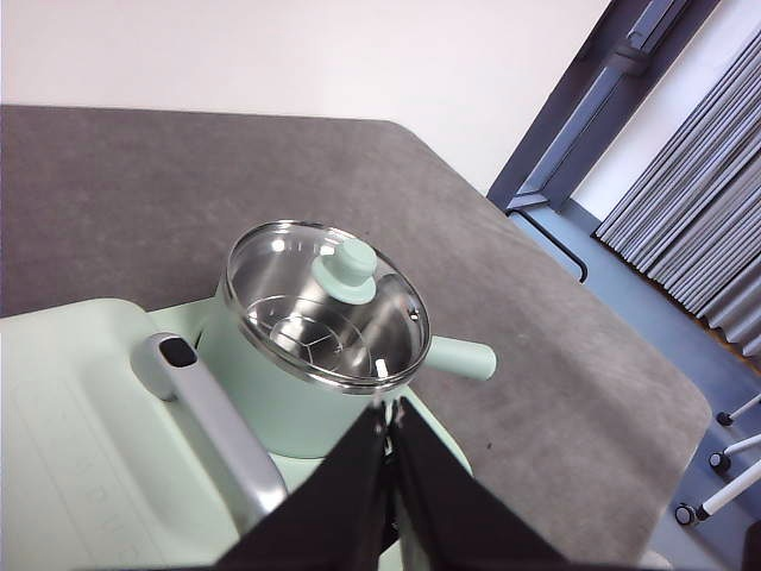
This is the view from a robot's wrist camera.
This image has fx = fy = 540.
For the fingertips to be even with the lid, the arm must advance 0.244 m.
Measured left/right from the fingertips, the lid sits 0.045 m left.
